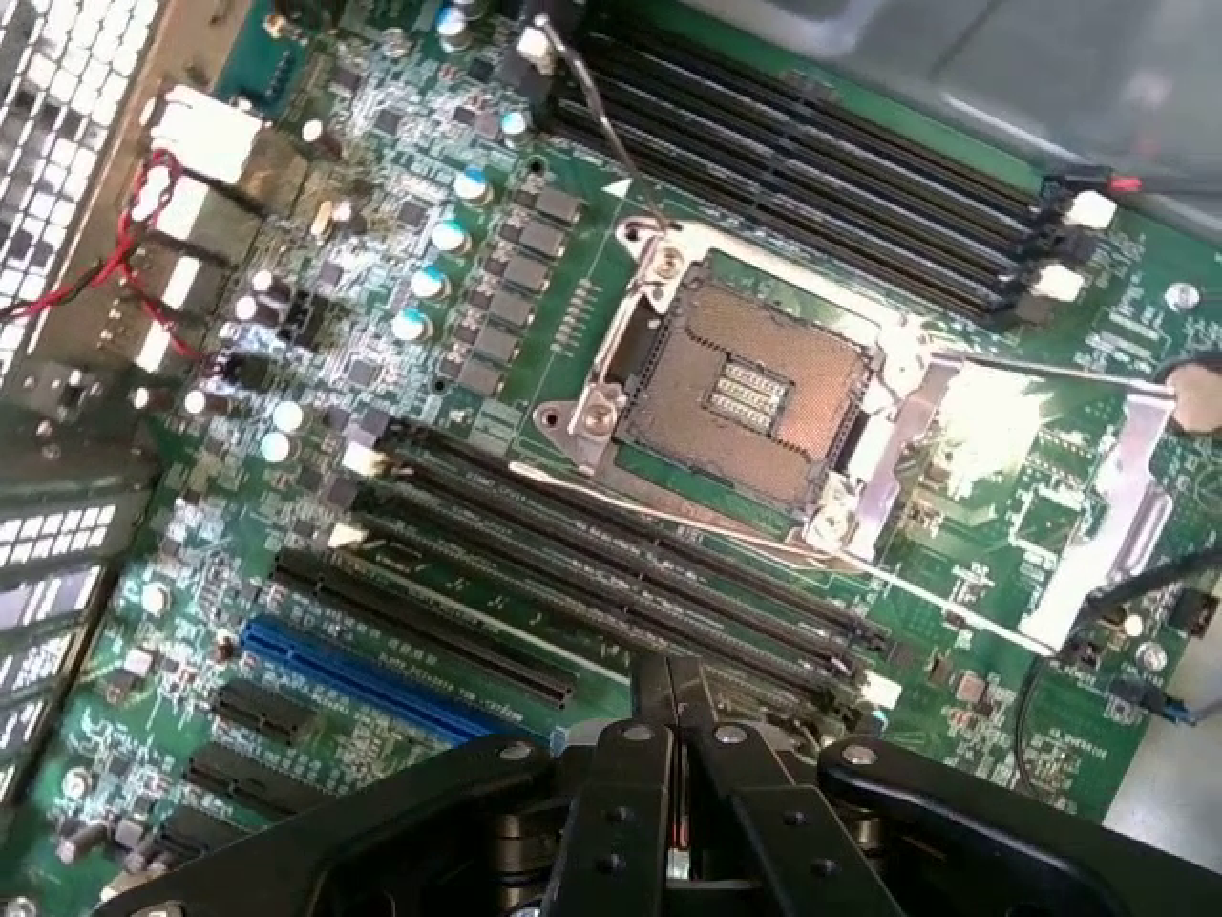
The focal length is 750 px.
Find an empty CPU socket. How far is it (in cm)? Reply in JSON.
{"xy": [737, 394], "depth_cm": 20.9}
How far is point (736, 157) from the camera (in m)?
0.205
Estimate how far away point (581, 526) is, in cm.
20.9
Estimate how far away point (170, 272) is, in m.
0.196
